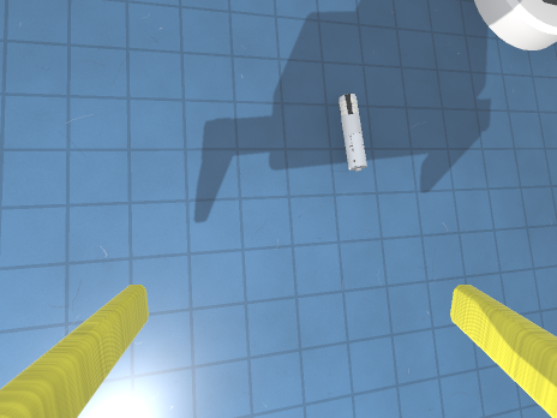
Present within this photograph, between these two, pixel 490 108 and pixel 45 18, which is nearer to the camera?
pixel 45 18

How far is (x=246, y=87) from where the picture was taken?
6.39 inches

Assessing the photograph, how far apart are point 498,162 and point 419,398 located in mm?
162

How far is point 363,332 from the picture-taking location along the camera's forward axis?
0.532 feet

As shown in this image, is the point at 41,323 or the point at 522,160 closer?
the point at 41,323

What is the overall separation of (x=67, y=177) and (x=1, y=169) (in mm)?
28

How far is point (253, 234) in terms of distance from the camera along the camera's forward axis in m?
0.154

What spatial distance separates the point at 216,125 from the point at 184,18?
0.213 ft

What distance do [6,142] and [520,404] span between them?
32.5 centimetres

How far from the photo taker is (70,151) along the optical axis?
0.139 metres

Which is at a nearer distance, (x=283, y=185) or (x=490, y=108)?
(x=283, y=185)

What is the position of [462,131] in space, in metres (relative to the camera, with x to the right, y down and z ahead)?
(0.126, -0.053, 0.192)

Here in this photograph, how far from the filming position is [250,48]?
0.542 feet

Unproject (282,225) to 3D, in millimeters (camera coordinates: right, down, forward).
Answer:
(2, 9, 159)

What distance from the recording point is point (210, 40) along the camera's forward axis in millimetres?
161

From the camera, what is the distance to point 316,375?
15.4 centimetres

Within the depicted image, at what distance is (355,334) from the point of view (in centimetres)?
16.1
